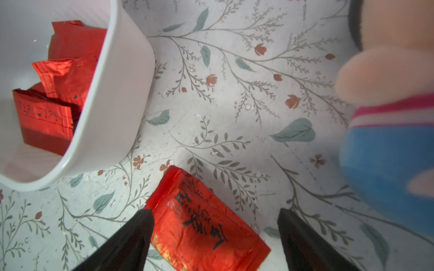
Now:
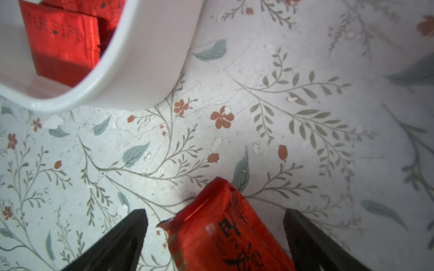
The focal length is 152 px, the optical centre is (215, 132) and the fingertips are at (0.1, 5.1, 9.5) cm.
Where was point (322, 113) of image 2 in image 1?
[234, 163]
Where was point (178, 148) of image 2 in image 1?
[136, 195]
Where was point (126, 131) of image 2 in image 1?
[96, 183]
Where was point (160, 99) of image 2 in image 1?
[123, 156]
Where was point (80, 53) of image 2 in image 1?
[58, 129]
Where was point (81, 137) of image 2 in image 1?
[59, 190]
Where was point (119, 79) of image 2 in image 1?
[86, 153]
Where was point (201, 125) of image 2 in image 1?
[153, 175]
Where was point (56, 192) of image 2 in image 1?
[36, 240]
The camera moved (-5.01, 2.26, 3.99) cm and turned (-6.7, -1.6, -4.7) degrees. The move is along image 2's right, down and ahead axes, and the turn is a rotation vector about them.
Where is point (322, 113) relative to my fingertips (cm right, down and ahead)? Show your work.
Match in image 1: (234, 163)
Lens distortion: small
Corrected for the turn = (234, 163) rotated by (6.7, 1.6, 4.7) degrees = (236, 147)
Parallax in x = 236 − 322 = -86 px
Pixels from centre = 236 − 215 = 21 px
Depth = (focal length × move right − pixels from centre × move ahead) / parallax = (152 × (-5.01) − 21 × 3.99) / (-86) = (-761.52 − 83.79) / (-86) = -845.31 / (-86) = 9.8 cm
Right of the camera = (x − centre x) × depth / focal length = (322 − 215) × 9.8 / 152 = 6.9 cm
Down from the camera = (y − centre y) × depth / focal length = (113 − 132) × 9.8 / 152 = -1.2 cm
From the fingertips = (right, down, depth) − fingertips = (6.9, -1.2, 9.8) − (0.1, 5.1, 9.5) = (6.8, -6.3, 0.3) cm
Between the fingers? no
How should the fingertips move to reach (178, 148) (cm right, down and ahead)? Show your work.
Match in image 1: (136, 195)
Lens distortion: small
Corrected for the turn = (136, 195) rotated by (6.7, 1.6, 4.7) degrees = (140, 168)
Parallax in x = 140 − 178 = -38 px
Pixels from centre = 140 − 215 = -75 px
Depth = (focal length × move right − pixels from centre × move ahead) / parallax = (152 × (-5.01) − (-75) × 3.99) / (-38) = (-761.52 − (-299.25)) / (-38) = -462.27 / (-38) = 12.2 cm
Right of the camera = (x − centre x) × depth / focal length = (178 − 215) × 12.2 / 152 = -3.0 cm
Down from the camera = (y − centre y) × depth / focal length = (148 − 132) × 12.2 / 152 = 1.3 cm
From the fingertips = (right, down, depth) − fingertips = (-3.0, 1.3, 12.2) − (0.1, 5.1, 9.5) = (-3.1, -3.8, 2.7) cm
Between the fingers? no
